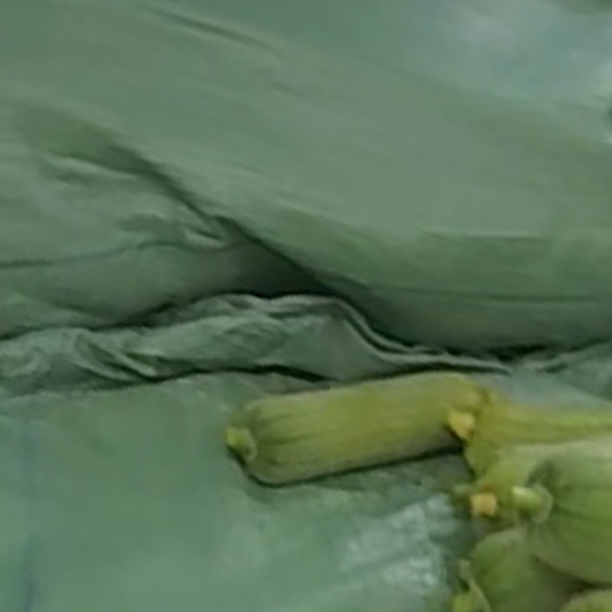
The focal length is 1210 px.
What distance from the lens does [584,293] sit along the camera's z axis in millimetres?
968

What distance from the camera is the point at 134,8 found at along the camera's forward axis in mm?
955

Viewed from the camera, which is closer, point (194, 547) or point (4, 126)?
point (194, 547)

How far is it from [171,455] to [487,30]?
1.480 feet

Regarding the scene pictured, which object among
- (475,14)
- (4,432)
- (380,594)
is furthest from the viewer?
(475,14)

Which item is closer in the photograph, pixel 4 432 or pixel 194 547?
pixel 194 547

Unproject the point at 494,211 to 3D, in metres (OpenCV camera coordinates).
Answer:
(0.145, -0.072, 0.937)

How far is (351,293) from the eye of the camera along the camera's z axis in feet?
3.109

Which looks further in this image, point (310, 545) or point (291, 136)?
point (291, 136)

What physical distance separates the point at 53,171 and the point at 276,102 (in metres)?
0.174

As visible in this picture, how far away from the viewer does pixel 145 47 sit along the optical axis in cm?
93.4

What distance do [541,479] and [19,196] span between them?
17.72 inches

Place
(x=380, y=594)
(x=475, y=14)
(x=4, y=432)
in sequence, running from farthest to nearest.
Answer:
(x=475, y=14) > (x=4, y=432) > (x=380, y=594)

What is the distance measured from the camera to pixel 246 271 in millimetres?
937

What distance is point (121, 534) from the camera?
0.799 metres

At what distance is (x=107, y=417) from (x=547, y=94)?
0.425 metres

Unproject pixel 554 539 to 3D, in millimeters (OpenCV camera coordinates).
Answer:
(132, 124, 634)

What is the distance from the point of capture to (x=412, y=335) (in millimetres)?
1002

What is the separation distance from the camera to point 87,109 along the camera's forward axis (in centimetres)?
89.3

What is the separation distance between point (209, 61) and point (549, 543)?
0.475m

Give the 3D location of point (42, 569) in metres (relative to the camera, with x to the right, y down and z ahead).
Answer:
(-0.161, 0.161, 0.726)

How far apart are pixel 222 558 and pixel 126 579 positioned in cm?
7.0

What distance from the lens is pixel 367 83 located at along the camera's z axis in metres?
0.935
